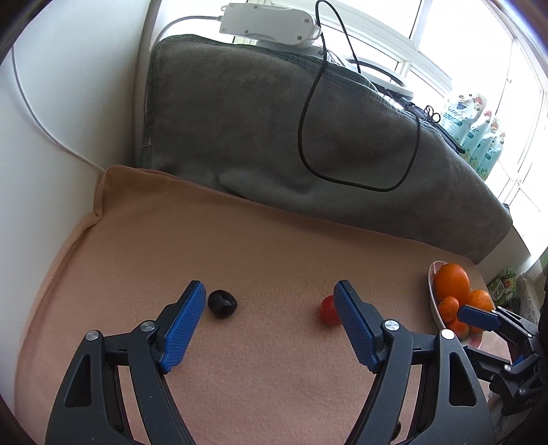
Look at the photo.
The camera sees the point at [115, 117] at a depth of 0.172 m.
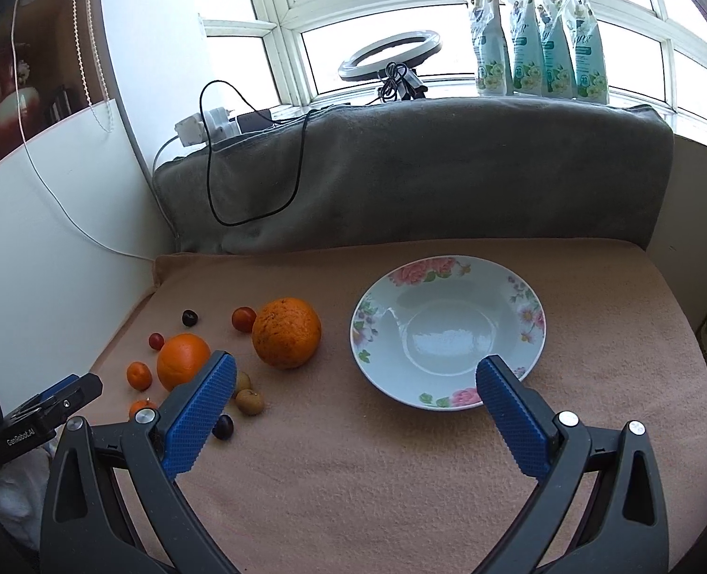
The camera sees the point at [406, 488] at a depth of 0.170 m.
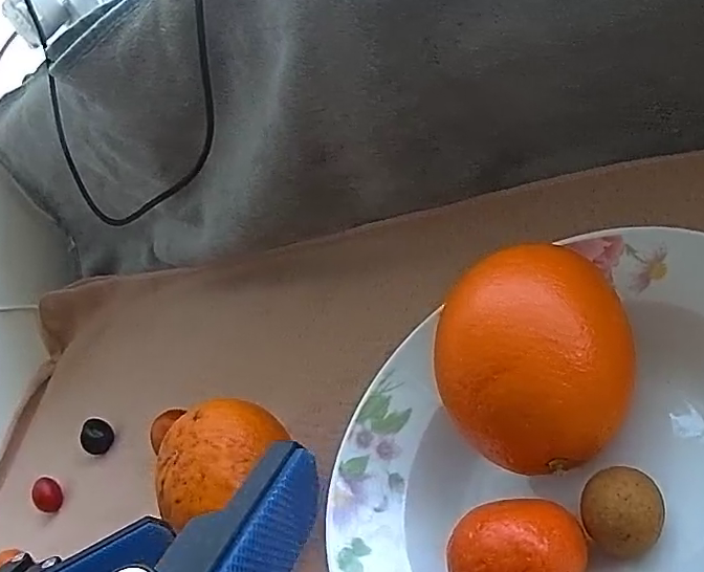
The camera sees the point at [588, 136] at a depth of 0.263 m.
